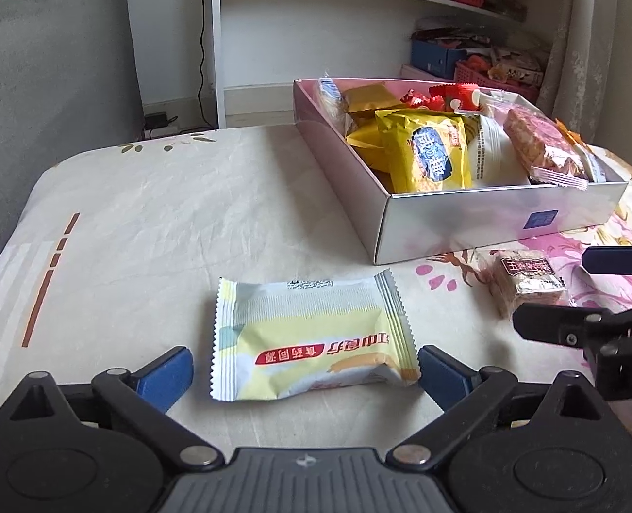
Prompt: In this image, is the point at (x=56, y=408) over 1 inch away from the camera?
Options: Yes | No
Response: Yes

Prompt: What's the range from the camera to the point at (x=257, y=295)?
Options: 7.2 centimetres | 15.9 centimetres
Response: 15.9 centimetres

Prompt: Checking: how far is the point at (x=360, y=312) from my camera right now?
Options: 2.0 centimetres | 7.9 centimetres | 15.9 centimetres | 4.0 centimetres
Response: 15.9 centimetres

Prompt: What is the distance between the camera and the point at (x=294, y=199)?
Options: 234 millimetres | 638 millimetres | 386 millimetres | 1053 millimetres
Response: 234 millimetres

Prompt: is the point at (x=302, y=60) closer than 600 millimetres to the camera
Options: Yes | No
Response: No

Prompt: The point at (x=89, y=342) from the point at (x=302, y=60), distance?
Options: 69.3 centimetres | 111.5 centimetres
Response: 111.5 centimetres

